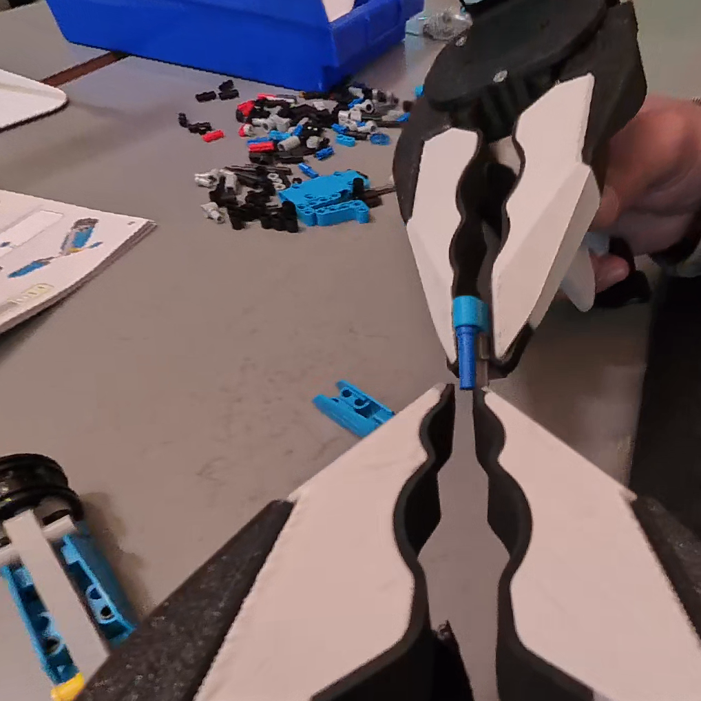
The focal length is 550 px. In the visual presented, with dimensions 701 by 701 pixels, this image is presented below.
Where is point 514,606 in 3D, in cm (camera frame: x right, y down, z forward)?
(2.2, 3.5, 6.8)

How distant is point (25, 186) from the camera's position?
432 mm

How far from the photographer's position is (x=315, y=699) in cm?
6.0

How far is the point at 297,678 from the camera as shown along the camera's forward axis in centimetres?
6.4

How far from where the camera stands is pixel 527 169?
176mm

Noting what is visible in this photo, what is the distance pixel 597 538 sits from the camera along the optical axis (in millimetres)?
77

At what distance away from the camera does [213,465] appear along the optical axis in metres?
0.241

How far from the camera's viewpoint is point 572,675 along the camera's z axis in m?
0.057

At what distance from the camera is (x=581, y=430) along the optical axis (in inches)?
9.24

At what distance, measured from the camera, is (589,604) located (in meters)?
0.066

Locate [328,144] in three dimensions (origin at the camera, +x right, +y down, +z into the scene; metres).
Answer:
(-0.007, -0.148, 0.462)

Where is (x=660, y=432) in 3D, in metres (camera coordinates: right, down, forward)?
(0.132, 0.034, 0.210)
